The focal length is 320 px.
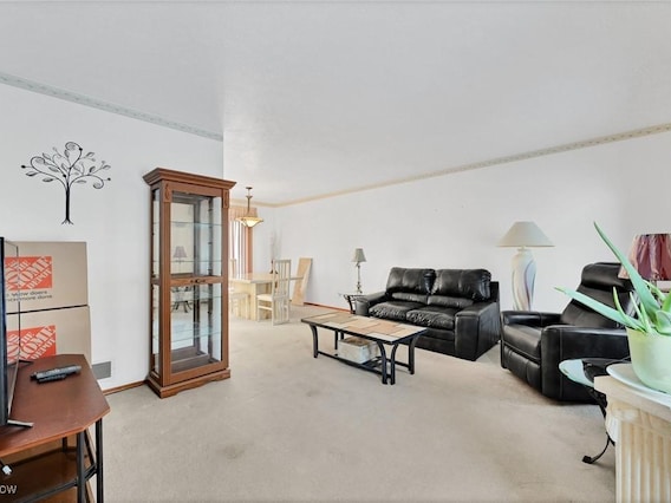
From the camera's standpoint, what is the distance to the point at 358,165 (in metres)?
4.66

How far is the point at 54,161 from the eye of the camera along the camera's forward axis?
2.44 m

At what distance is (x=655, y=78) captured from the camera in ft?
7.91

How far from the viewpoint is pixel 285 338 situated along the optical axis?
4471 mm

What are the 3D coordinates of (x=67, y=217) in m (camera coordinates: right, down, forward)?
(-2.16, -0.27, 2.51)

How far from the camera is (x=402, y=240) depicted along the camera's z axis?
5.57m

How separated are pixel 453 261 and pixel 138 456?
173 inches

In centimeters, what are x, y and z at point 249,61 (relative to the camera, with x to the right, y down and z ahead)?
(-58, -127, 210)

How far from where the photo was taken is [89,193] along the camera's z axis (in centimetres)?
261

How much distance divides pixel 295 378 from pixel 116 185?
7.89ft

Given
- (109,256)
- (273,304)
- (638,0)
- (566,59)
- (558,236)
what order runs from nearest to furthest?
(638,0) → (566,59) → (109,256) → (558,236) → (273,304)

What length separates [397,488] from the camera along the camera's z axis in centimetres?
167

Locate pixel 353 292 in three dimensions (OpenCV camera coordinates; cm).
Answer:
(36, 82, 636)

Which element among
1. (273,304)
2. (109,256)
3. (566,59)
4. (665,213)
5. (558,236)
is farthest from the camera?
(273,304)

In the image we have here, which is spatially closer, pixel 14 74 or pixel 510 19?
pixel 510 19

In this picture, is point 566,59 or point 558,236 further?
point 558,236

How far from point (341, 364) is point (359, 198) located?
3622 millimetres

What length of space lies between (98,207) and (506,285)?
15.8 feet

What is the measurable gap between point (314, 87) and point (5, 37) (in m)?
1.90

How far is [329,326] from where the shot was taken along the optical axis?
3.42 metres

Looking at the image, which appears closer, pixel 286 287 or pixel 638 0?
pixel 638 0

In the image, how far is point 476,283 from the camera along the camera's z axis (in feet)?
13.9

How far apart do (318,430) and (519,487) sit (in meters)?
1.20
